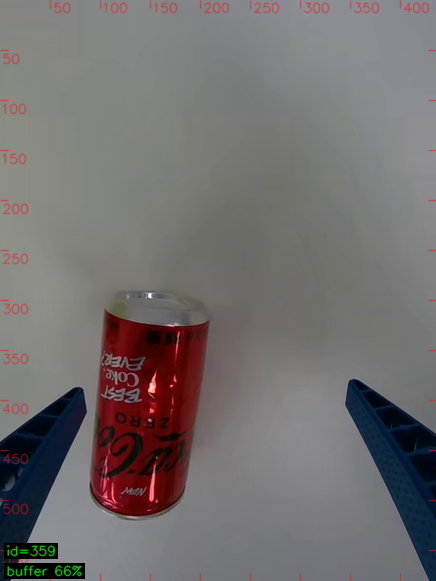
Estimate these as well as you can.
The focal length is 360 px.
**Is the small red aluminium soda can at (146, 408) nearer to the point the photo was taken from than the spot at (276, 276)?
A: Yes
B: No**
A: Yes

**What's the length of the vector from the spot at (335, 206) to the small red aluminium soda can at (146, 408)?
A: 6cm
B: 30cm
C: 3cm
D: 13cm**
D: 13cm

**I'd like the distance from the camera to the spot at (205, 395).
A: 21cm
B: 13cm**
A: 21cm

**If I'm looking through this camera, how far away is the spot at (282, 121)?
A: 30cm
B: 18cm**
B: 18cm

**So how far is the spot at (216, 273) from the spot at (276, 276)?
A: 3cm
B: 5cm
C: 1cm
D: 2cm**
A: 3cm

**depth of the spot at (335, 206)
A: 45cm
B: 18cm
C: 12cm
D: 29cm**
B: 18cm

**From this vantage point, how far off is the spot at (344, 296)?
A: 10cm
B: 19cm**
B: 19cm

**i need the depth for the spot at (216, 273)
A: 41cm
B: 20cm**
B: 20cm

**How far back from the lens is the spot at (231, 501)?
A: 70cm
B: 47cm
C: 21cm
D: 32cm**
C: 21cm

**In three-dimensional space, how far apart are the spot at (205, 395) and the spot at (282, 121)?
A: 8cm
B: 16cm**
B: 16cm

